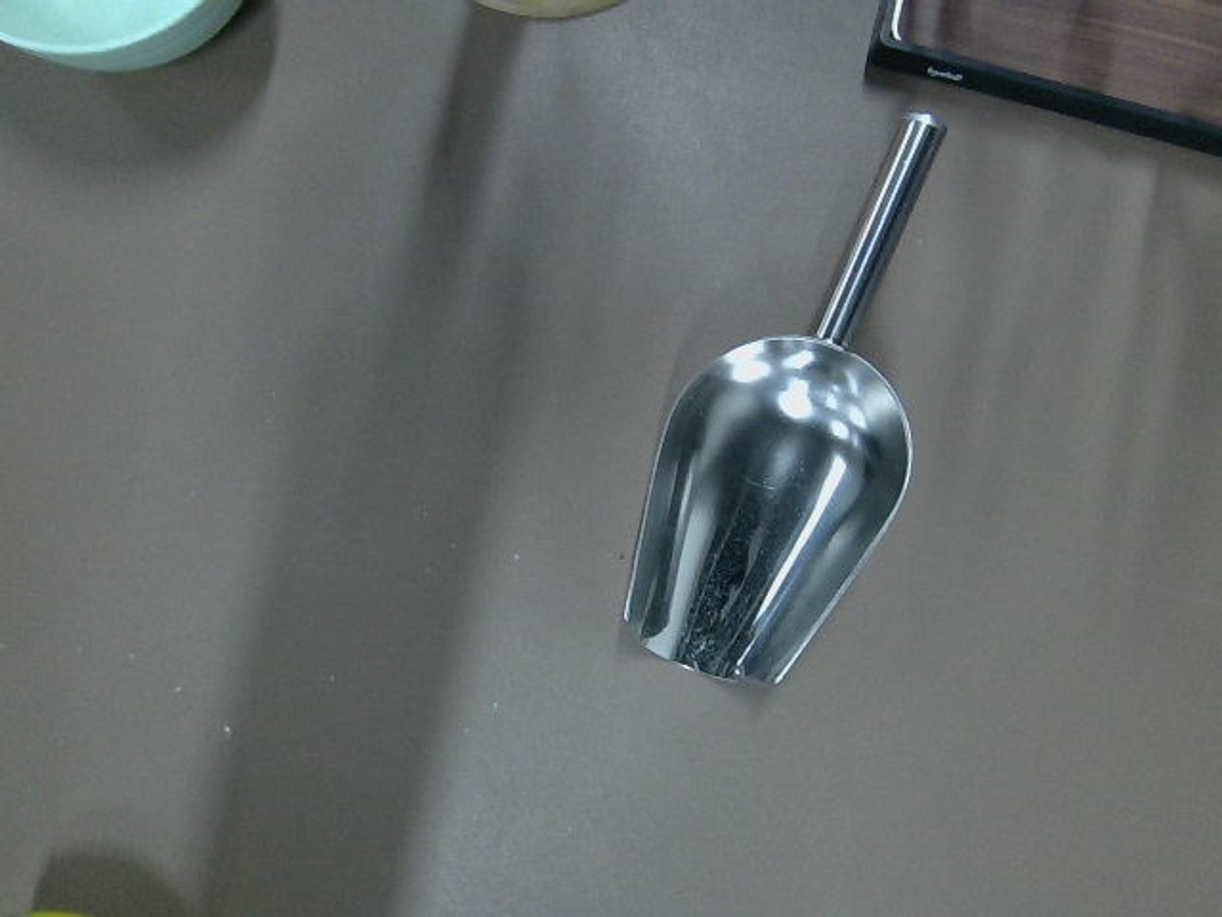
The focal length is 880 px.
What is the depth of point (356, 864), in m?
0.374
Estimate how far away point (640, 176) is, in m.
0.390
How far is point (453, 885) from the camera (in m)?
0.375
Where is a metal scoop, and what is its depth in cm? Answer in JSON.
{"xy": [783, 463], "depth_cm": 36.1}
